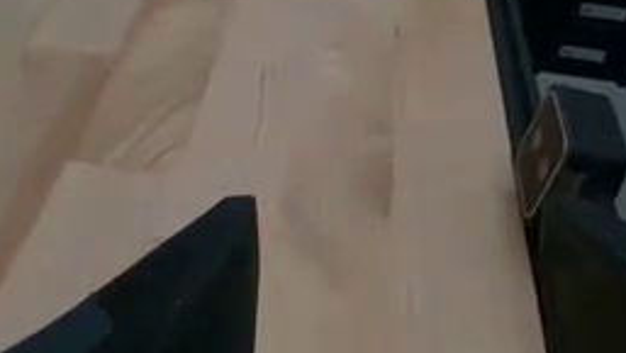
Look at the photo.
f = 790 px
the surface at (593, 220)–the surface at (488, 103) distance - 12.6 in
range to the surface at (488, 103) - 16.1 in
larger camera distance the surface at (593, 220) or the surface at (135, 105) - the surface at (135, 105)
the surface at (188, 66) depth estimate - 15.9 in
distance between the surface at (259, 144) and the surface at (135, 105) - 2.5 in
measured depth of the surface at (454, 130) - 15.3 in
